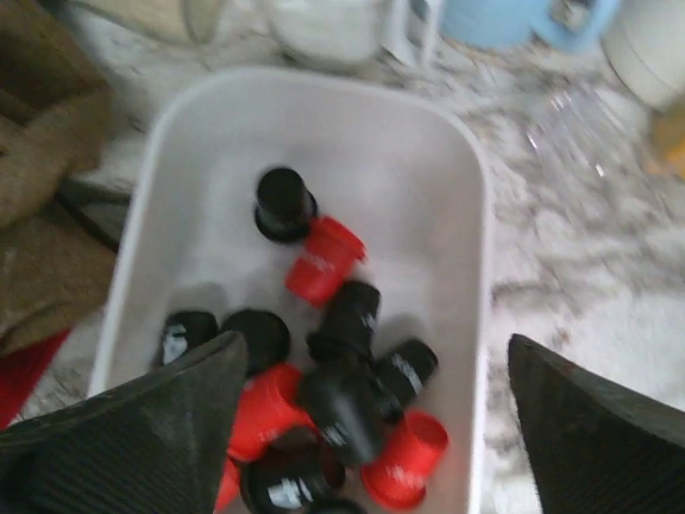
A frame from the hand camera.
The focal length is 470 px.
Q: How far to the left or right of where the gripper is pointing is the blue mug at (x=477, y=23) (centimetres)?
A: 6.8 cm to the right.
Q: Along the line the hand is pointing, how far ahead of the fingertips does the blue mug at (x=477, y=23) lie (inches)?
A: 9.2 in.
